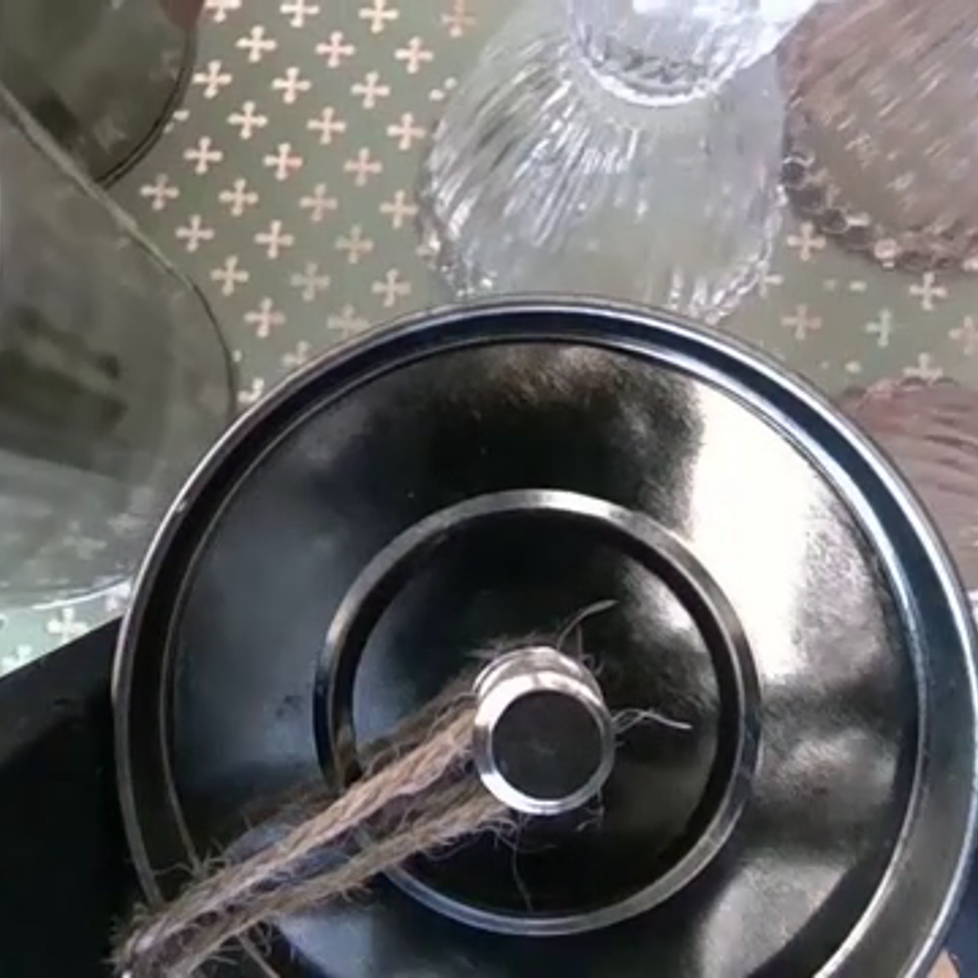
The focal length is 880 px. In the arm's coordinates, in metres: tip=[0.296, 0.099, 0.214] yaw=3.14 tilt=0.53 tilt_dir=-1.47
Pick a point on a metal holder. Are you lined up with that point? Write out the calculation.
Metal holder: pixel (550, 653)
Spot straight below the gripper: (524, 653)
Error right in the image ≈ 0.002 m
Error up in the image ≈ 0.000 m
Image right, in the arm's axes = (cos(yaw), sin(yaw)) = (cos(3.14), sin(3.14)) = (-1.000, 0.002)
Image up, in the arm's axes = (-sin(yaw), cos(yaw)) = (-0.002, -1.000)
Move = error right × image right + error up × image up = 0.002 × (-1.000, 0.002) + 0.000 × (-0.002, -1.000) = (-0.002, 0.000) m
Goal = tip + move = (0.296, 0.099) + (-0.002, 0.000) = (0.294, 0.099) m
Distance to move = √((-0.002)² + 0.000²) = 0.002 m
Lined up (within 0.02 m)? 0.002 < 0.02, so yes
